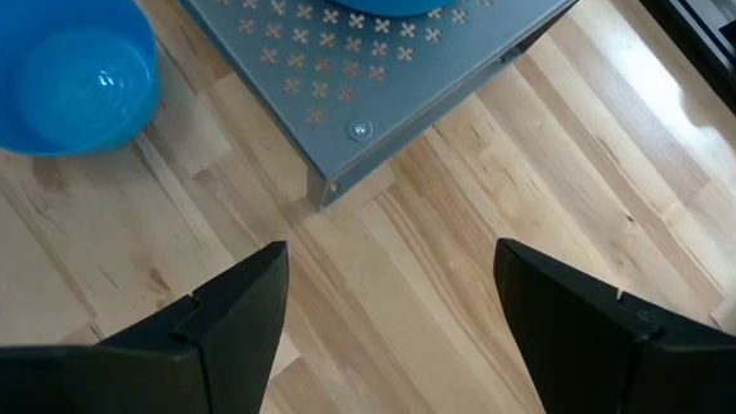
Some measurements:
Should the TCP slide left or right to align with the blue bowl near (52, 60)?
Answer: Left.
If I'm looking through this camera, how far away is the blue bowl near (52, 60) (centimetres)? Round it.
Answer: 29 cm.
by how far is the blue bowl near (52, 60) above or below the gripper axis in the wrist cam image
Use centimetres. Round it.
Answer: Up: 4 cm.
